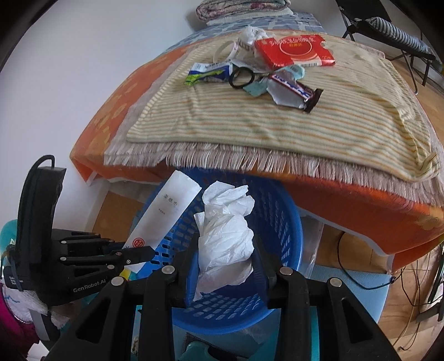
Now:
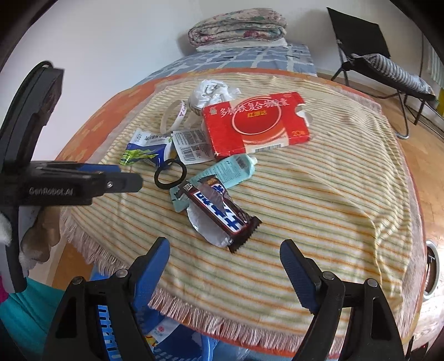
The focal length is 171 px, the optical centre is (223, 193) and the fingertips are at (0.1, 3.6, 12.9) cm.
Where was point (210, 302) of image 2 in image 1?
[304, 145]
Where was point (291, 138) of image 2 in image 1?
[322, 60]
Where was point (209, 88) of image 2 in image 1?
[254, 31]
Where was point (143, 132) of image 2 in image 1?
[202, 63]
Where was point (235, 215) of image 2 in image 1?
[303, 90]
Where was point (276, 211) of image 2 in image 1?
[328, 93]
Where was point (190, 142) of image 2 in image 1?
[248, 64]
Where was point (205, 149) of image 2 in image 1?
[261, 67]
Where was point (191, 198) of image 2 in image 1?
[271, 79]
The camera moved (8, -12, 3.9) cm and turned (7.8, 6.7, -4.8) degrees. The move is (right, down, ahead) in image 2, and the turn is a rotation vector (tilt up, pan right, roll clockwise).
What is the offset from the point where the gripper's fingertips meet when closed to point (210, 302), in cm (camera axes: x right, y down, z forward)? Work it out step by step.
In image 1: (304, 145)
Lens distortion: too large to triangulate
Estimated depth ≈ 13.3 cm
Right of the camera ≈ -1.2 cm
Down from the camera ≈ 10.0 cm
Offset = (right, down, depth) - fingertips = (-1.2, 10.0, 13.3) - (0.1, 3.6, 12.9) = (-1.3, 6.4, 0.4) cm
Is that point where the fingertips would close? no
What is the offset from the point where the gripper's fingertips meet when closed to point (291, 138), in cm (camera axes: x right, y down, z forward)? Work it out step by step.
In image 1: (322, 60)
Lens distortion: too large to triangulate
Estimated depth ≈ 20.3 cm
Right of the camera ≈ 8.9 cm
Down from the camera ≈ -7.1 cm
Offset = (right, down, depth) - fingertips = (8.9, -7.1, 20.3) - (0.1, 3.6, 12.9) = (8.8, -10.7, 7.4) cm
Is that point where the fingertips would close? no
